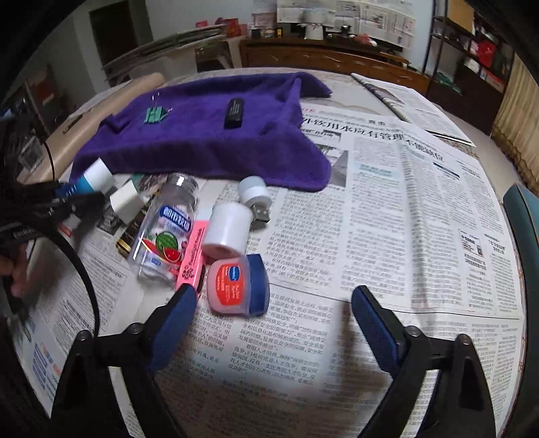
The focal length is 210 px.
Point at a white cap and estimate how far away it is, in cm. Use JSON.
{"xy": [253, 192], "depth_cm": 14.4}
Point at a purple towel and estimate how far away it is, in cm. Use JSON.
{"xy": [191, 142], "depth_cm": 16.4}
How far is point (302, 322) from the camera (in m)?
0.116
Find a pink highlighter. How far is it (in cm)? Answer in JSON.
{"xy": [191, 268], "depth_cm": 12.5}
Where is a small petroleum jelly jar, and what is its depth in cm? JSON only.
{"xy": [236, 283], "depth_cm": 11.1}
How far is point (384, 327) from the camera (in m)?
0.069
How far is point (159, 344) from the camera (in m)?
0.062
